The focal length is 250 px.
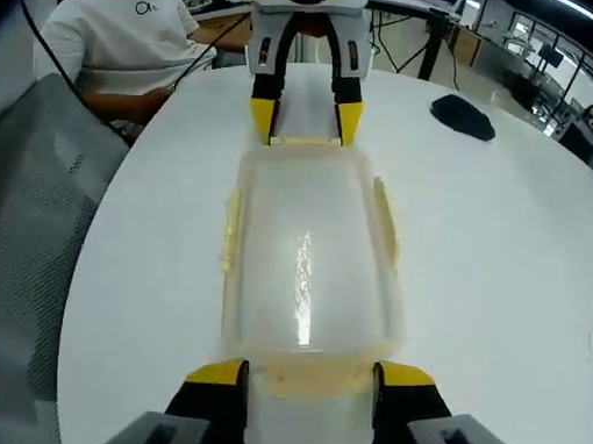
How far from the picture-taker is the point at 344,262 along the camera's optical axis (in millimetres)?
162

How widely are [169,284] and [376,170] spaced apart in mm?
195

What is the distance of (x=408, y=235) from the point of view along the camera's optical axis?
6.88 inches

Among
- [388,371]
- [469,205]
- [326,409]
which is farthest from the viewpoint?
[469,205]

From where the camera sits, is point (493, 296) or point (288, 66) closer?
point (493, 296)

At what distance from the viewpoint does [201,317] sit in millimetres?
142

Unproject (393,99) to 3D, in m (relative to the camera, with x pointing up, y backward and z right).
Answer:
(0.175, -0.294, 0.132)

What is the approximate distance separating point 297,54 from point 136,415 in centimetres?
183.7

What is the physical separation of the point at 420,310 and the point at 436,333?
0.02 m

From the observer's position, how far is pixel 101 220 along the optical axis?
18.7 centimetres

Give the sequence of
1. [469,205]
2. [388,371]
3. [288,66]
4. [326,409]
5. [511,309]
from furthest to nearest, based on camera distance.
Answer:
[288,66] > [469,205] > [511,309] > [326,409] > [388,371]

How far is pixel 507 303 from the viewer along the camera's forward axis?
0.14 m

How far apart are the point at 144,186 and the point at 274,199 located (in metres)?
0.13

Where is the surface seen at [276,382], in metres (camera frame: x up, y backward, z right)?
(-0.093, -0.120, -0.013)

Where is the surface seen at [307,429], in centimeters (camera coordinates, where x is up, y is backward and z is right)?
(-11.9, -10.4, 0.5)

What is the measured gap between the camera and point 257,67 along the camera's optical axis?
0.18 meters

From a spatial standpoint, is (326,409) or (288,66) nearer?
(326,409)

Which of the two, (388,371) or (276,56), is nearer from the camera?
(388,371)

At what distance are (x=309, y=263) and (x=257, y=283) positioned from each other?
0.04 m

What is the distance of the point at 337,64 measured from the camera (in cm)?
17.0

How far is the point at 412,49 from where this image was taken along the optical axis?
2.26 meters

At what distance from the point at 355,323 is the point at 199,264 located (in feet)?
0.37

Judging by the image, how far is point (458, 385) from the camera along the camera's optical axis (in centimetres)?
11.1
